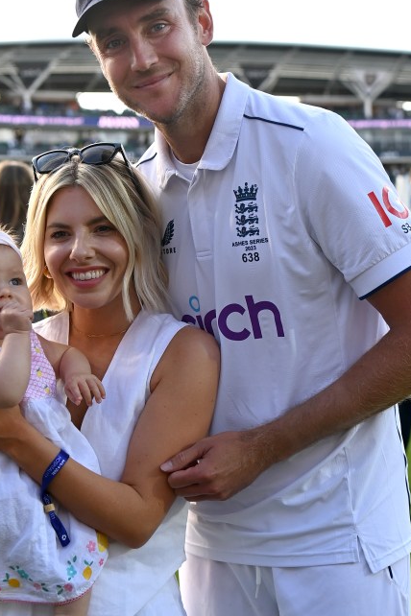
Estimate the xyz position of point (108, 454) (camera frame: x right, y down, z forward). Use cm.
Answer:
(-23, 34, 211)

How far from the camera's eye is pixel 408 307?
2179 millimetres

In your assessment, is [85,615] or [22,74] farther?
[22,74]

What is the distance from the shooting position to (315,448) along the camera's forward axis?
7.53 feet

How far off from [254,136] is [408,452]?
5835mm

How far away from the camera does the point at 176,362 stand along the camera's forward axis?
2.18 m

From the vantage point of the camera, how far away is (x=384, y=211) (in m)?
2.17

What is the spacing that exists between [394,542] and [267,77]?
68.9 metres

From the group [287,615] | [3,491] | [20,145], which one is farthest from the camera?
[20,145]

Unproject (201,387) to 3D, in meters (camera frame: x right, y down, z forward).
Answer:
(-0.01, 0.19, 2.17)

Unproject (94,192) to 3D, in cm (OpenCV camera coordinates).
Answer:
(-27, -28, 221)

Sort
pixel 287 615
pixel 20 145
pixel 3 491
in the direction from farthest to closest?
pixel 20 145, pixel 287 615, pixel 3 491

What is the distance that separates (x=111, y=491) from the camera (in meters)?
2.00

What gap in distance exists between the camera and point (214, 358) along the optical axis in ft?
7.38

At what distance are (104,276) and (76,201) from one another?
19 cm

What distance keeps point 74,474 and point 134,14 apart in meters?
1.15

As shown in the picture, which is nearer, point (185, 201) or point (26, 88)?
point (185, 201)

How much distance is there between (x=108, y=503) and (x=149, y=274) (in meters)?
0.62

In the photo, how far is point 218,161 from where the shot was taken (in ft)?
7.55

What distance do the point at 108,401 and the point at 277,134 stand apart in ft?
2.53

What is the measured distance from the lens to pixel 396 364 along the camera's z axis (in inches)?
85.4

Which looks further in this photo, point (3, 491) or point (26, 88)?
point (26, 88)

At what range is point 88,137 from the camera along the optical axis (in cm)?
6821
